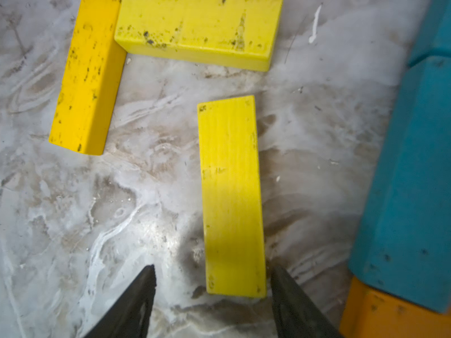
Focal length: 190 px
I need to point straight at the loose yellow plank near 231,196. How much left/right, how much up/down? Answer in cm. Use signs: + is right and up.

(0.8, 3.6)

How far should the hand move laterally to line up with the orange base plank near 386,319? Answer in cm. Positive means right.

6.9

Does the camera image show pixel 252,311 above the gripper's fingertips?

no

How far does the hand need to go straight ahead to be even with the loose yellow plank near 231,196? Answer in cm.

1.4

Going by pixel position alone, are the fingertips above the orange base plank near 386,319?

yes

